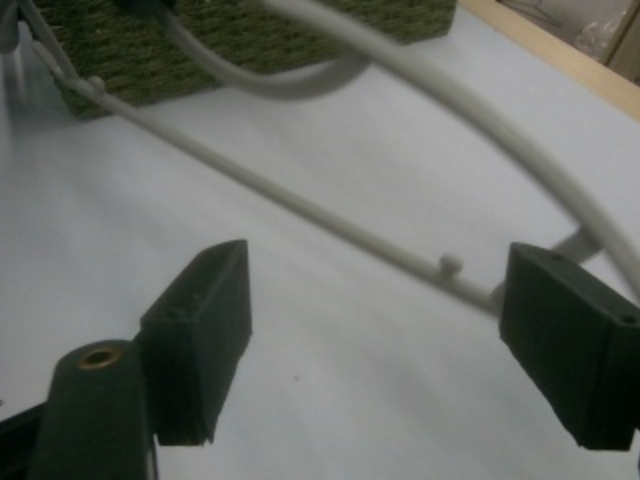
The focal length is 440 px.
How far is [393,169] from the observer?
0.325 meters

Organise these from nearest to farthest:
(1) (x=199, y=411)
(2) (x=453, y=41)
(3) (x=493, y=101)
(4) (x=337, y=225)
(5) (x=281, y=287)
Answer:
(1) (x=199, y=411), (5) (x=281, y=287), (4) (x=337, y=225), (3) (x=493, y=101), (2) (x=453, y=41)

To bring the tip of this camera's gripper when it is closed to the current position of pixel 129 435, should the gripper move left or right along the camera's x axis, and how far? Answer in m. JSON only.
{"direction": "left", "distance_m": 0.036}

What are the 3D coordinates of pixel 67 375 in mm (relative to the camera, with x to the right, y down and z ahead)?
(-35, 19, 62)

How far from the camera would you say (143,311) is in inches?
9.70

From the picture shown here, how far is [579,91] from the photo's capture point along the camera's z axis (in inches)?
15.74

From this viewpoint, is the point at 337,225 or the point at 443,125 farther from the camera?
the point at 443,125

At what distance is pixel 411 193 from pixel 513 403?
0.152m

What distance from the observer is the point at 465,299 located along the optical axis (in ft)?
0.834

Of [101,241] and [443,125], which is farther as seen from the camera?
[443,125]

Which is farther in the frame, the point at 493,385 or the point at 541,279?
the point at 493,385

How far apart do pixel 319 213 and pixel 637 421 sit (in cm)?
23.2

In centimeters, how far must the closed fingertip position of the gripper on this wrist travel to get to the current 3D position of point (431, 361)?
13.9

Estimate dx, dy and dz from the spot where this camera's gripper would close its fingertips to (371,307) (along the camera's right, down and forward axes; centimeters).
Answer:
(1.6, 3.2, 13.8)

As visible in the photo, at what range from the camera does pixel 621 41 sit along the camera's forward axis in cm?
148.6

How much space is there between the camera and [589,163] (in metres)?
0.334

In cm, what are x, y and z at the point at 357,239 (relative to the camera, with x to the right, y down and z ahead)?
(2.4, -0.1, 28.0)

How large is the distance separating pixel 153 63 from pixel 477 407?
13.05 inches

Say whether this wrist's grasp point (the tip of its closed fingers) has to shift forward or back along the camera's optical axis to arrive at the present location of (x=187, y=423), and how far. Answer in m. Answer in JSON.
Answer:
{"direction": "back", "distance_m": 0.041}

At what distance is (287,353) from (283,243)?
0.244 feet

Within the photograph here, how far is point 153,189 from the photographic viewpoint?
30.5cm

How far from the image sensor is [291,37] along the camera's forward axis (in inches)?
15.07

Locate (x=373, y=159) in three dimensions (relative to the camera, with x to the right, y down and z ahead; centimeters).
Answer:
(4.1, -6.2, 33.1)

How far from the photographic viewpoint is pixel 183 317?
0.069 metres

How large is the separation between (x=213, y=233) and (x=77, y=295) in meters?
0.084

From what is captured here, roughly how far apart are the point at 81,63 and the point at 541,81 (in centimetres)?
39.7

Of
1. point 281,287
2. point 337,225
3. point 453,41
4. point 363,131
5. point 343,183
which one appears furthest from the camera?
point 453,41
